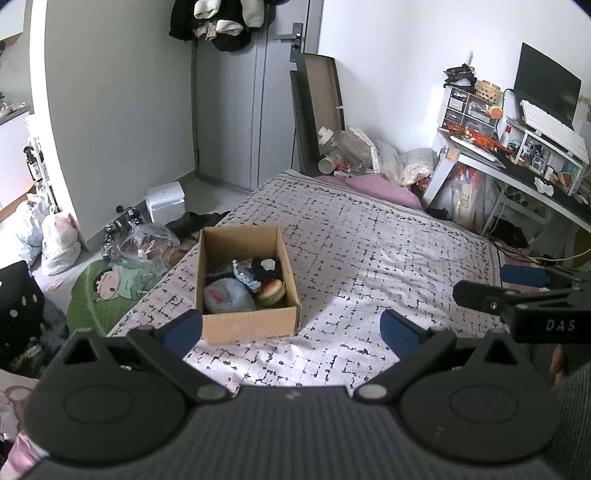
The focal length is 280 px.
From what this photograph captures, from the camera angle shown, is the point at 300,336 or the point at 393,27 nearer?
the point at 300,336

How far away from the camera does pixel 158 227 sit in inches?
47.53

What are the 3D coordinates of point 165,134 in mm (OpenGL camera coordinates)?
(-724, 644, -1362)

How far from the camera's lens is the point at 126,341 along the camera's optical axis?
0.078m

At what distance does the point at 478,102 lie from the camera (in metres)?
0.751

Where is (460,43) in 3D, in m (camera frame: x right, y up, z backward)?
(0.682, 0.829, -0.725)

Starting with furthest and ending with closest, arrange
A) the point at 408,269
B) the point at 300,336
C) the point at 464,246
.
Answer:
the point at 464,246 > the point at 408,269 > the point at 300,336

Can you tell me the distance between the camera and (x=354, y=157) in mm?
988

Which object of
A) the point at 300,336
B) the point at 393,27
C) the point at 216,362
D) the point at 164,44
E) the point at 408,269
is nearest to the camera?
the point at 216,362

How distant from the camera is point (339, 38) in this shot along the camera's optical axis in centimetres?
94.6

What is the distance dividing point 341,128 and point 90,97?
1.177 m

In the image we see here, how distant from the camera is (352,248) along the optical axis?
2.072 feet

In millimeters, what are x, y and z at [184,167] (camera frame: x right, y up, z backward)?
(-690, 508, -1624)

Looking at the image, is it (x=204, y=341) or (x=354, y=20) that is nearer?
(x=204, y=341)

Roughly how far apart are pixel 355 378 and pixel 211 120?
61.45 inches

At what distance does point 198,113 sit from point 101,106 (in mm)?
675

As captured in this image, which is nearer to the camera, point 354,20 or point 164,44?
point 354,20

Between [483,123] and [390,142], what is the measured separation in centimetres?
45.2

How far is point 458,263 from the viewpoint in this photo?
604mm

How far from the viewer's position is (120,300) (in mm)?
956

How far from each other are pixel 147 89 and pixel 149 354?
1496 millimetres

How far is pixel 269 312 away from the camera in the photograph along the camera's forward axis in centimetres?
37.9

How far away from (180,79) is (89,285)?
1.190m
